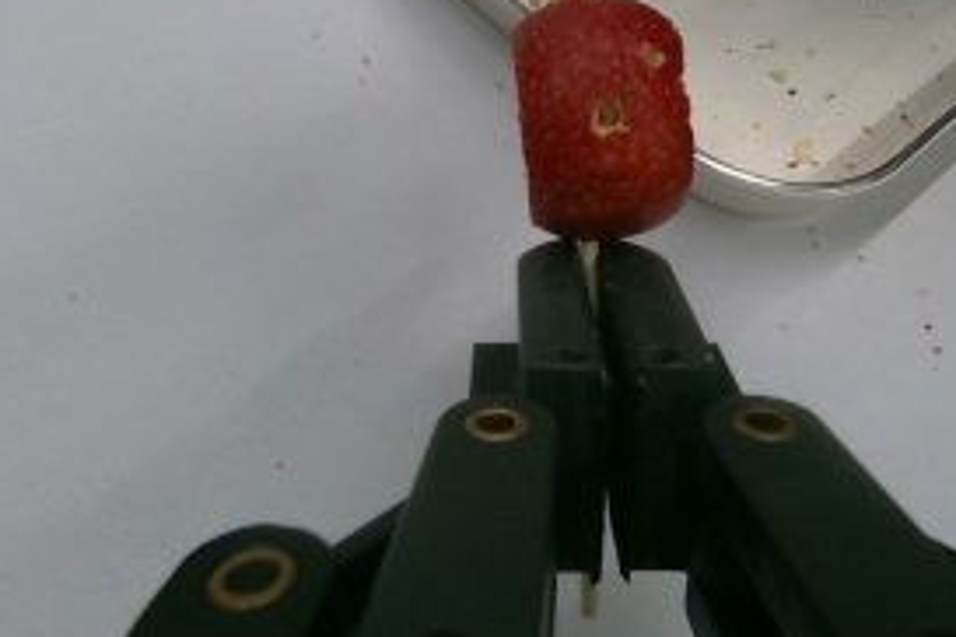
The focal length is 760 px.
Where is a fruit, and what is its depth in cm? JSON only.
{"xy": [597, 47], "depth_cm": 8.7}
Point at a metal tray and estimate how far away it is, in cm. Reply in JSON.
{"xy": [866, 15], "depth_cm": 18.6}
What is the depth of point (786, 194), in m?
0.137
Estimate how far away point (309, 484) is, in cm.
12.3
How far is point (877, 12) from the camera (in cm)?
18.6
